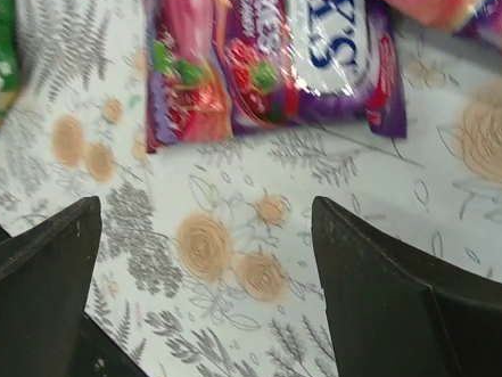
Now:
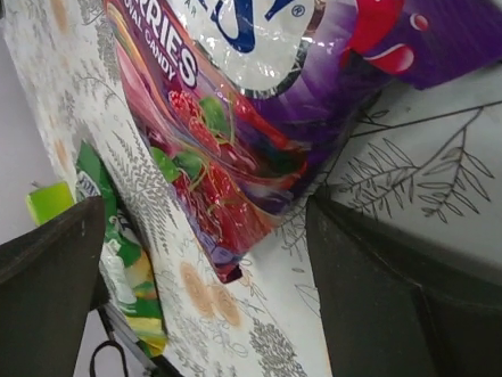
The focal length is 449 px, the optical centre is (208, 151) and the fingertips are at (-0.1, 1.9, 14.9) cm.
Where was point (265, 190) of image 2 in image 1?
[249, 122]
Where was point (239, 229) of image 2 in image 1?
[197, 129]
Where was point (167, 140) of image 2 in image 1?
[185, 50]
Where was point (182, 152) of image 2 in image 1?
[190, 63]
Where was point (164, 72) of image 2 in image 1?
[242, 27]
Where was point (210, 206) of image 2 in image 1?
[187, 106]
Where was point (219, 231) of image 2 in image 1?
[181, 123]
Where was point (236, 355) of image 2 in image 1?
[78, 200]
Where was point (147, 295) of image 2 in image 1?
out of view
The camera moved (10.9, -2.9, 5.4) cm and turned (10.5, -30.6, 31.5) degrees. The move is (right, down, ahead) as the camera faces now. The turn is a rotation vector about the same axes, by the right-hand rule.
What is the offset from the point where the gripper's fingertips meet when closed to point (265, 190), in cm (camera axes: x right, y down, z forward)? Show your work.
Same point in image 1: (249, 122)
Lens distortion: small
Without the rotation = (249, 122) rotated by (-10.5, 30.6, -31.5) degrees = (514, 109)
Disparity in x = 514 - 265 = 249 px
Pixels from centre = 514 - 208 = 306 px
Depth = (focal length * move right - pixels from centre * move ahead) / disparity = (449 * 10.9 - 306 * 5.4) / 249 = (4894.1 - 1652.4) / 249 = 3241.7 / 249 = 13.0 cm
Right of the camera = (x - centre x) * depth / focal length = (265 - 208) * 13.0 / 449 = 1.7 cm
Down from the camera = (y - centre y) * depth / focal length = (190 - 151) * 13.0 / 449 = 1.1 cm
From the fingertips = (right, down, depth) - fingertips = (1.7, 1.1, 13.0) - (-0.1, 1.9, 14.9) = (1.8, -0.8, -1.9) cm
Between the fingers? no
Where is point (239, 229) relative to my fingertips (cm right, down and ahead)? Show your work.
Same point in image 1: (197, 129)
Lens distortion: small
Without the rotation = (197, 129) rotated by (-10.5, 30.6, -31.5) degrees = (459, 150)
Disparity in x = 459 - 239 = 220 px
Pixels from centre = 459 - 208 = 251 px
Depth = (focal length * move right - pixels from centre * move ahead) / disparity = (449 * 10.9 - 251 * 5.4) / 220 = (4894.1 - 1355.4) / 220 = 3538.7 / 220 = 16.1 cm
Right of the camera = (x - centre x) * depth / focal length = (239 - 208) * 16.1 / 449 = 1.1 cm
Down from the camera = (y - centre y) * depth / focal length = (229 - 151) * 16.1 / 449 = 2.8 cm
From the fingertips = (right, down, depth) - fingertips = (1.1, 2.8, 16.1) - (-0.1, 1.9, 14.9) = (1.2, 0.9, 1.2) cm
Between the fingers? maybe
